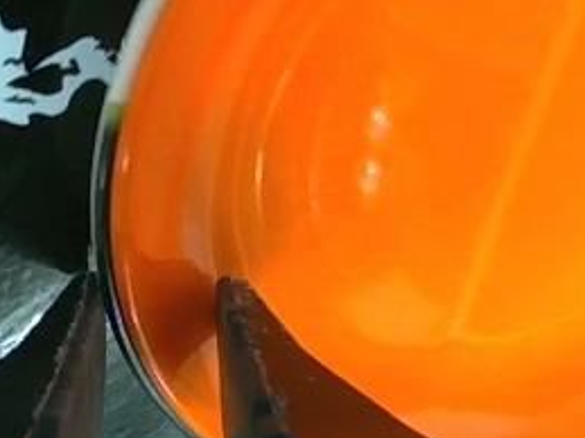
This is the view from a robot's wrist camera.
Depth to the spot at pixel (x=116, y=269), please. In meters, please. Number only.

0.134

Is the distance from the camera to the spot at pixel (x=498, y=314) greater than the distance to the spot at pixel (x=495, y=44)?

yes

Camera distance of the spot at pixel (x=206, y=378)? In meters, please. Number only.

0.152

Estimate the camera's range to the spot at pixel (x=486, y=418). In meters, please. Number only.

0.182

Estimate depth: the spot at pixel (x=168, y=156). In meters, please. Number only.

0.129

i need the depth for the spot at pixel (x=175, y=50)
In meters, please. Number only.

0.121

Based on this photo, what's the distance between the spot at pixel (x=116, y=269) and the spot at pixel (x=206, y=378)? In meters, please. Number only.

0.030

